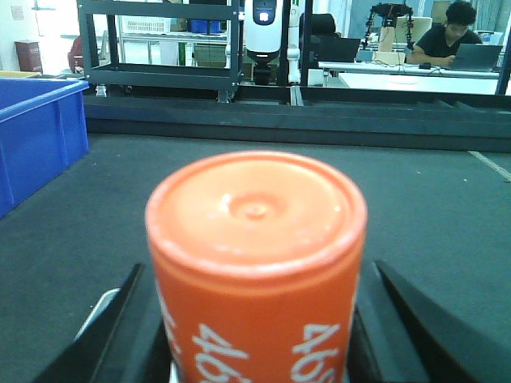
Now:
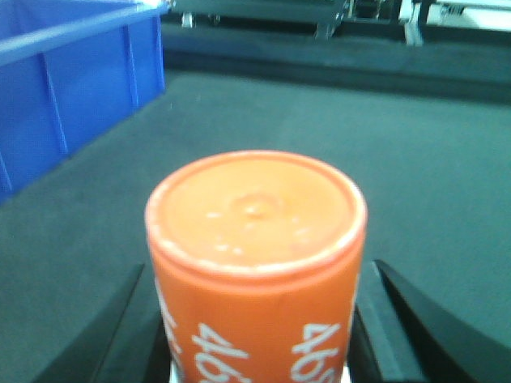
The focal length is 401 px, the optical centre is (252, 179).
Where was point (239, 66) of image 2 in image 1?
[152, 128]
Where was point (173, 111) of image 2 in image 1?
[98, 167]
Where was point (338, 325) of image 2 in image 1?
on the gripper
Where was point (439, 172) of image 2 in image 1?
hidden
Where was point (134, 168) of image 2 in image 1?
[71, 212]
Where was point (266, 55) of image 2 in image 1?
[174, 118]
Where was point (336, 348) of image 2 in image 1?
on the gripper
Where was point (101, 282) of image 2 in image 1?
[59, 287]
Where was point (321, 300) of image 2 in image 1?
on the gripper
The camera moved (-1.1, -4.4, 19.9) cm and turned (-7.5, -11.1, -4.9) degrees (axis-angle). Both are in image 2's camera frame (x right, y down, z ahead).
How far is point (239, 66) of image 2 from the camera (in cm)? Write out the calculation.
Same point in image 1: (152, 128)
Lens distortion: small
Without the rotation = (152, 128) rotated by (7.5, 11.1, 4.9) degrees = (237, 70)
Parallax in y = 70 - 66 = 4 px, too small to triangulate
Estimated depth ≈ 93.9 cm
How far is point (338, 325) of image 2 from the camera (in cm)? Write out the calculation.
Same point in image 1: it moves with the camera, so can't triangulate
Estimated depth ≈ 7.8 cm
